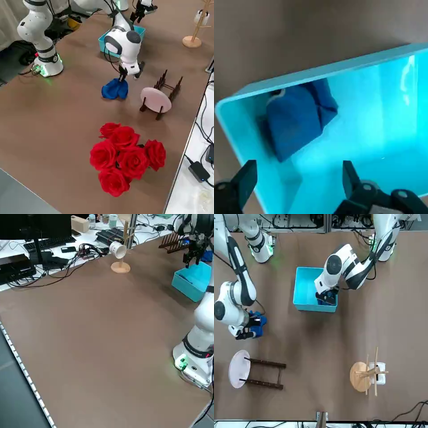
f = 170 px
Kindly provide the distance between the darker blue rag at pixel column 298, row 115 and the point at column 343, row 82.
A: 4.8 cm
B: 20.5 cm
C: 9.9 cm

C: 9.9 cm

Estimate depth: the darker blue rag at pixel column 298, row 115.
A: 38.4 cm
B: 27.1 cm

B: 27.1 cm

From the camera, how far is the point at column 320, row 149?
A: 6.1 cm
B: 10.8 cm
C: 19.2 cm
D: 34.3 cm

D: 34.3 cm

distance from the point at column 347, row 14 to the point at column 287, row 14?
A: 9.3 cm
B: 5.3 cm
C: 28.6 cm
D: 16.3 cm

A: 9.3 cm

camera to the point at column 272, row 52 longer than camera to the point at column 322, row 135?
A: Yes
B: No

B: No

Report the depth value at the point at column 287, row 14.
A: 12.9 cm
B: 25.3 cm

B: 25.3 cm

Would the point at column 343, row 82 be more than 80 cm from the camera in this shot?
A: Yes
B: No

B: No

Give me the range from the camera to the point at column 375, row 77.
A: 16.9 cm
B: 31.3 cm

B: 31.3 cm

